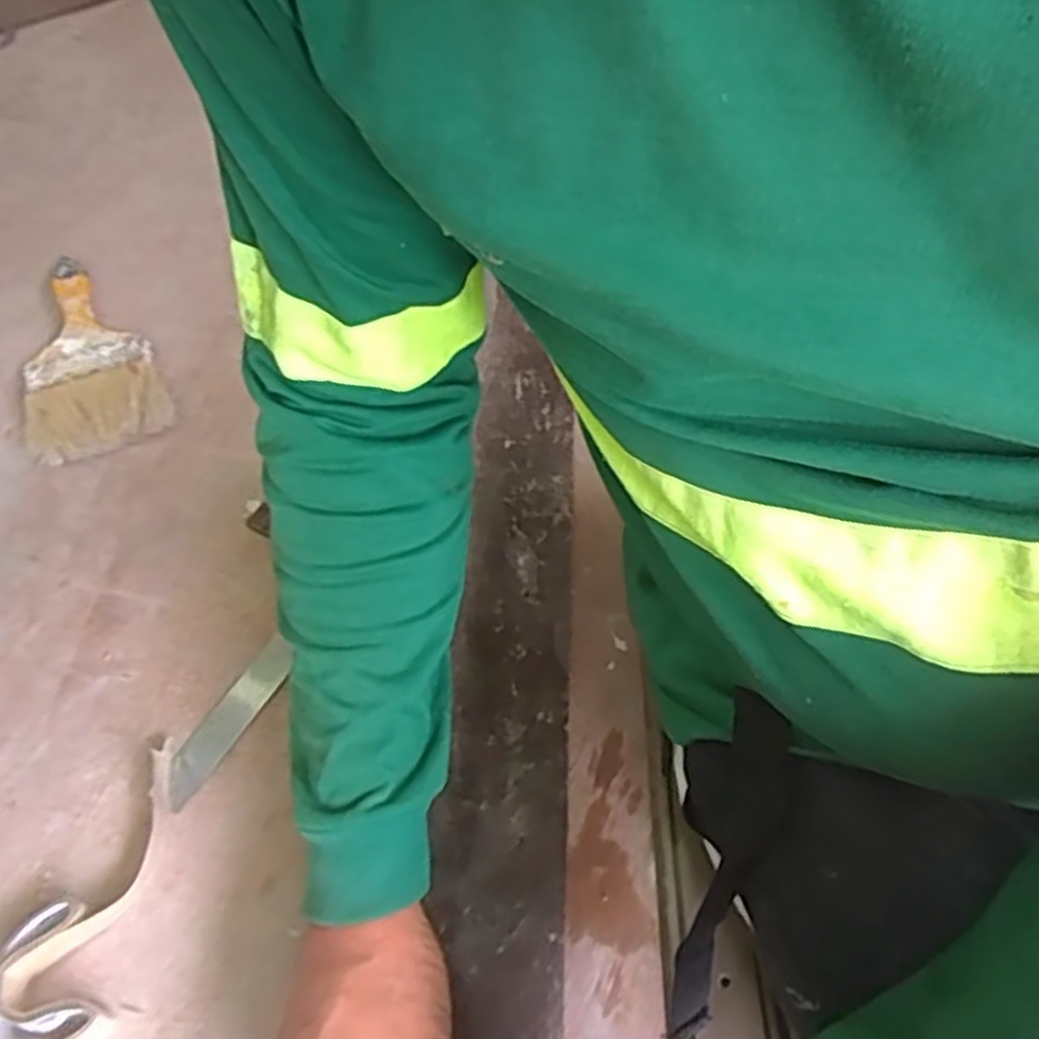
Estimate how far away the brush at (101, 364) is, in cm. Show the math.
Opposite edges: (70, 260), (70, 463)
Real size across the line of sight ~ 17.1 cm
Size in the image = 463 - 260 = 203 px
Focal length ~ 840 px
Distance = focal length * real size / size in the image = 840 * 17.1 / 203 = 70.8 cm
